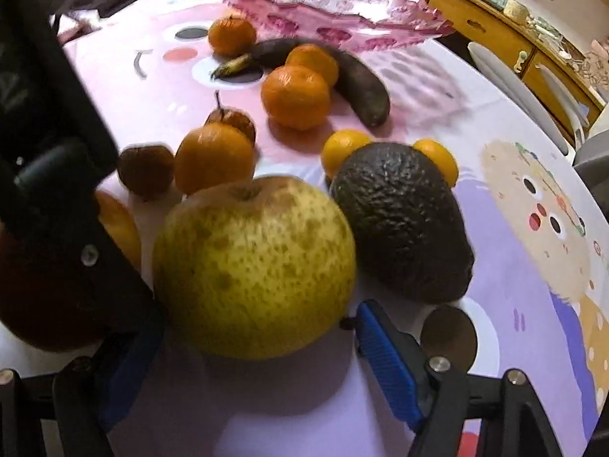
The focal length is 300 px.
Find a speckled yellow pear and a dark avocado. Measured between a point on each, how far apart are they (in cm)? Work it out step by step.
Speckled yellow pear: at (254, 264), depth ≈ 8.1 cm
Dark avocado: at (395, 200), depth ≈ 10.5 cm
Difference in the image plane ≈ 5.6 cm
Depth difference = 10.5 - 8.1 = 2.4 cm
Total distance = sqrt(difference in the image plane^2 + depth difference^2) = sqrt(5.6^2 + 2.4^2) = 6.1 cm
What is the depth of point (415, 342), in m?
0.08
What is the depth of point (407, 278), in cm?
10.6
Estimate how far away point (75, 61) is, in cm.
25.4
